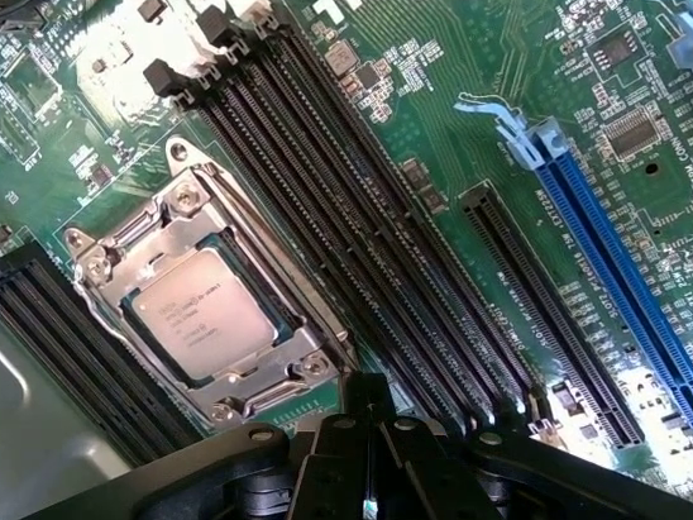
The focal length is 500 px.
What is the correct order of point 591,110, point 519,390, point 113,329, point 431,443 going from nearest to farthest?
point 431,443
point 591,110
point 519,390
point 113,329

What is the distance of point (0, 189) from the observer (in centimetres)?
17.3

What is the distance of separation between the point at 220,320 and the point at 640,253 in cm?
12.7

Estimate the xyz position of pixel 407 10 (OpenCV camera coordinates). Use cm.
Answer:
(1.6, -6.3, 12.5)

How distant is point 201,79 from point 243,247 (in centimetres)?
5.2

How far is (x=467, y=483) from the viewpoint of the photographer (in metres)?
0.09

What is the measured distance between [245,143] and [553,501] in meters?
0.11

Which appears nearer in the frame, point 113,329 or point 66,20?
point 66,20

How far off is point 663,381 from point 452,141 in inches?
3.48

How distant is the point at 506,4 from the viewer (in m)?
0.12

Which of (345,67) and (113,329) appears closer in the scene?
(345,67)

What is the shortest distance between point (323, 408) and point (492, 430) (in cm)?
8.5

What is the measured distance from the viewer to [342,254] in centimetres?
15.0

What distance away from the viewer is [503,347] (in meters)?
0.15

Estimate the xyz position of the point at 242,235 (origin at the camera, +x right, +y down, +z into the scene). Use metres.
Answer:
(-0.033, -0.008, 0.155)

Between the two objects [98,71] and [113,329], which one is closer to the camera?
[98,71]

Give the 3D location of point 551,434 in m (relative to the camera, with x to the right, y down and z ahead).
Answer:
(0.061, 0.051, 0.149)

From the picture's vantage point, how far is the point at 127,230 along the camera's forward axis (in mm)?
162

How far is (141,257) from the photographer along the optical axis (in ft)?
0.54

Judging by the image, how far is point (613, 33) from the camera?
0.12 meters

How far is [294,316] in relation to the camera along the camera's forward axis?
0.533 feet

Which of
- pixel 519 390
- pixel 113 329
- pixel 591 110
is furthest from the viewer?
pixel 113 329

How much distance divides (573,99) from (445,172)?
3.6 cm
